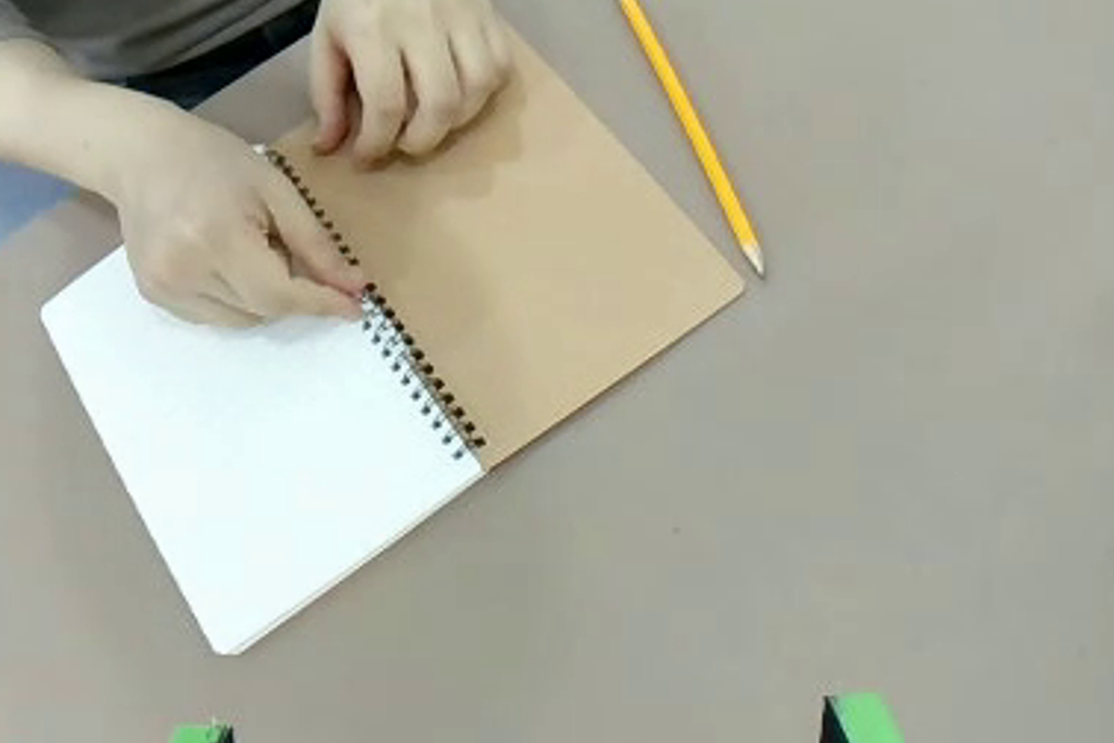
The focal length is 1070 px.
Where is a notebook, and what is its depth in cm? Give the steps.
Position in the image: (534, 269)
Opposite edges: (128, 488), (614, 139)
Apparent size = √((614 - 128)² + (488 - 139)²) = 598 px
True size ≈ 28.1 cm
Distance from the camera = focal length × true size / apparent size = 1070 × 28.1 / 598 = 50.3 cm
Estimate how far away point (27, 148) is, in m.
0.495
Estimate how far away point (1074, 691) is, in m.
0.363
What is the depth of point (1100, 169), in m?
0.424
